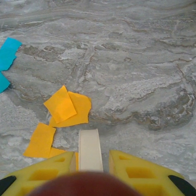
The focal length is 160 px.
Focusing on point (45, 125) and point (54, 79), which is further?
point (54, 79)

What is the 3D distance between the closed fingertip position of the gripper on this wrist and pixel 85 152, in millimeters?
5

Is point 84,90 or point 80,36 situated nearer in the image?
point 84,90

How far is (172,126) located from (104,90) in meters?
0.129

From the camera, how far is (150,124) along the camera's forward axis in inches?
10.45

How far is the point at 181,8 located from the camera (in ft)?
1.310

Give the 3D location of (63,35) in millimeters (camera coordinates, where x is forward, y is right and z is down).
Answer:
(373, -83, -148)

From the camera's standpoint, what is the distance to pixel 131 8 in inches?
16.08

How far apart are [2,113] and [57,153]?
5.20 inches

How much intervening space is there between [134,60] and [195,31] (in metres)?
0.157

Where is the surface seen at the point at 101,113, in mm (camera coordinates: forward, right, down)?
(278, 6, 27)

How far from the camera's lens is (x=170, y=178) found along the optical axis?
62mm

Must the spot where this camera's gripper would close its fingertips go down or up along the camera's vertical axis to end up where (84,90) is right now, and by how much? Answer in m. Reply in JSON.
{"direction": "up", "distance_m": 0.049}

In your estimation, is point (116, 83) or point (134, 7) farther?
point (134, 7)

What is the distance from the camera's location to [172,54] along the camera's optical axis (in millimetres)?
333

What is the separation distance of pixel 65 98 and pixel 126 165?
0.232 metres

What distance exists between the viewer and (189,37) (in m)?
0.353

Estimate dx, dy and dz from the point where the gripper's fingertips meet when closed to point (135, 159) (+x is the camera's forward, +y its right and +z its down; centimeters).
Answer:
(-1.4, 2.2, -0.5)

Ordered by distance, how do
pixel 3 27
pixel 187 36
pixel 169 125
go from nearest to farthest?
pixel 169 125 < pixel 187 36 < pixel 3 27

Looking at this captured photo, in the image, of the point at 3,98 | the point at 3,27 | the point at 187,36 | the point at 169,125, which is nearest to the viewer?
the point at 169,125

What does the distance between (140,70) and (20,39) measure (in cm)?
29.0

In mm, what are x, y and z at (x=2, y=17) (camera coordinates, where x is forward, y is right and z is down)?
(417, -259, -218)

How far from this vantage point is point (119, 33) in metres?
0.368

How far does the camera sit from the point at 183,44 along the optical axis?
344 mm

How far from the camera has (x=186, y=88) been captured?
294mm

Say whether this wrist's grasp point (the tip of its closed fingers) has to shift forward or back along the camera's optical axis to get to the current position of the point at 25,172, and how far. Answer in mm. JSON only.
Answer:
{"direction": "back", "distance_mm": 27}

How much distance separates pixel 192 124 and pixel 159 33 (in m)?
0.213
